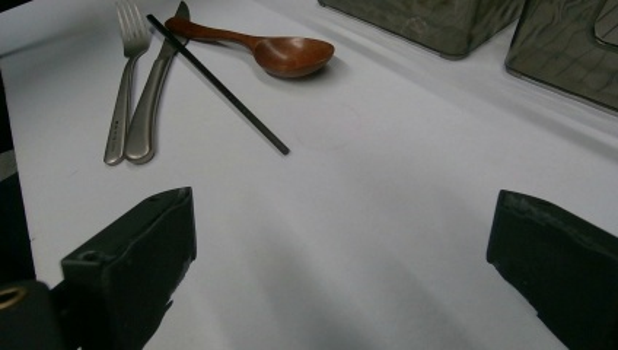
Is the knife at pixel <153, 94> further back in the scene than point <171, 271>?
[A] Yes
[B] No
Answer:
[A] Yes
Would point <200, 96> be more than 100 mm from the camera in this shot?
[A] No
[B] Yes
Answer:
[B] Yes
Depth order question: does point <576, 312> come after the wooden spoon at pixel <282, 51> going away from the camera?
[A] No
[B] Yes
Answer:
[A] No
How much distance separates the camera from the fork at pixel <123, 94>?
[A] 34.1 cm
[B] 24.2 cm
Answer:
[B] 24.2 cm
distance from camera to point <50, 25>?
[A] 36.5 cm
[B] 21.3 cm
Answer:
[A] 36.5 cm
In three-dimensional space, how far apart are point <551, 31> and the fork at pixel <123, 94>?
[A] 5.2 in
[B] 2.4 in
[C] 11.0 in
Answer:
[C] 11.0 in
